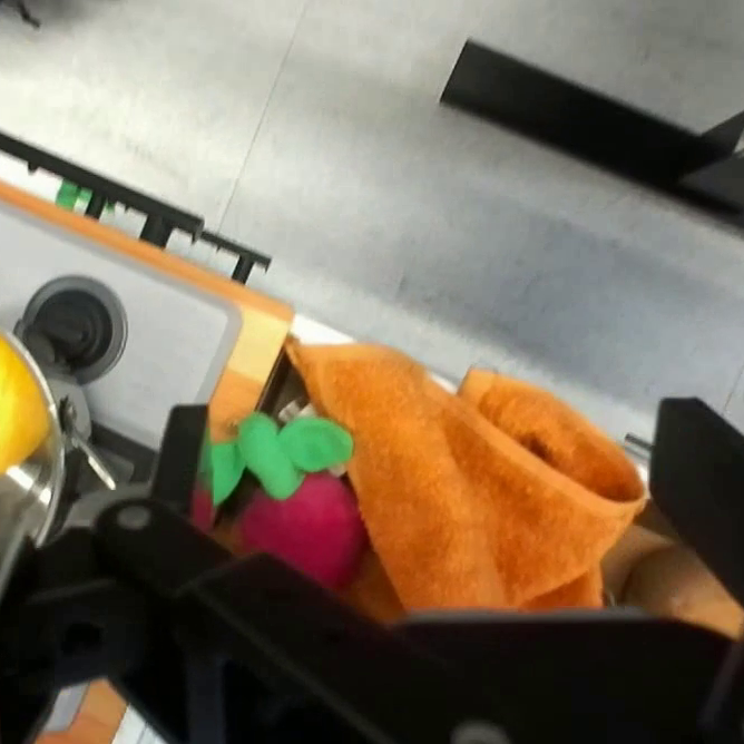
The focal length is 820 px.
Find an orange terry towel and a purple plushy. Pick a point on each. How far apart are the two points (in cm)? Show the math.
Orange terry towel: at (499, 490), depth: about 36.6 cm
Purple plushy: at (306, 527), depth: about 36.3 cm
Offset across the image: about 8.8 cm
Depth offset = 36.6 - 36.3 = 0.3 cm
Straight-line distance = sqrt(offset across the image^2 + depth offset^2) = sqrt(8.8^2 + 0.3^2) = 8.8 cm
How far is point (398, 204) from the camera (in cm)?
97.0
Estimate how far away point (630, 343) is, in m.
0.95
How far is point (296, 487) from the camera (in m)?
0.36
